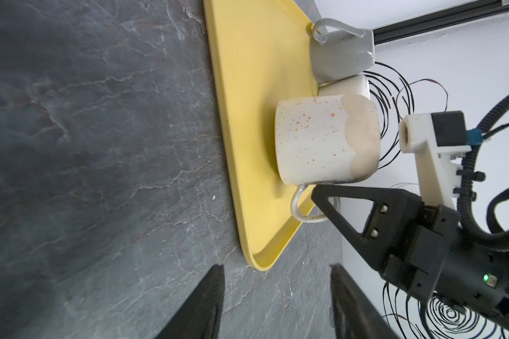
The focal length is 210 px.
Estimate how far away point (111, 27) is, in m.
0.105
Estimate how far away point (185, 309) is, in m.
0.067
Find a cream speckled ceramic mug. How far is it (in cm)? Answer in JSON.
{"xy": [325, 141], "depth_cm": 19.9}
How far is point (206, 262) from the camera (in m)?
0.150
